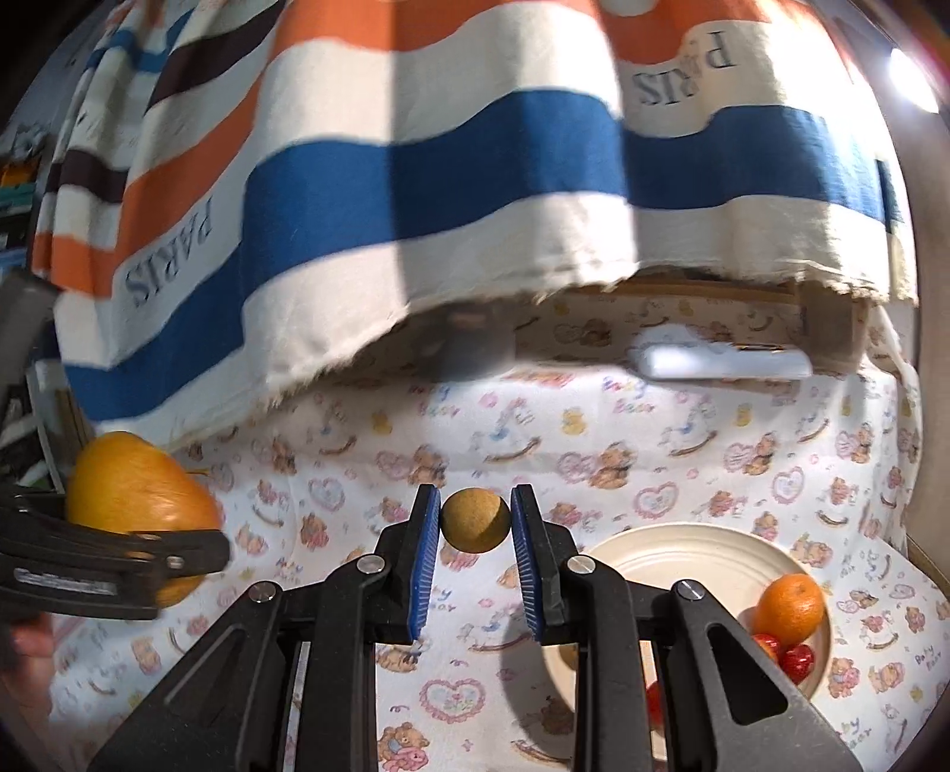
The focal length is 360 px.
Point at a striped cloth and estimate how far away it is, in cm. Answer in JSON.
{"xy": [416, 179], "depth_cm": 18.0}
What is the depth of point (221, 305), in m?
0.192
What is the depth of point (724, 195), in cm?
17.8
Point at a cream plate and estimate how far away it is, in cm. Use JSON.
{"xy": [683, 553], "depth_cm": 22.7}
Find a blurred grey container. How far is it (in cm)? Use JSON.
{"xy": [475, 357], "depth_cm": 25.4}
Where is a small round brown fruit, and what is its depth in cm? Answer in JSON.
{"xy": [475, 518], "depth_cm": 11.6}
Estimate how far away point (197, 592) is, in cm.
21.4
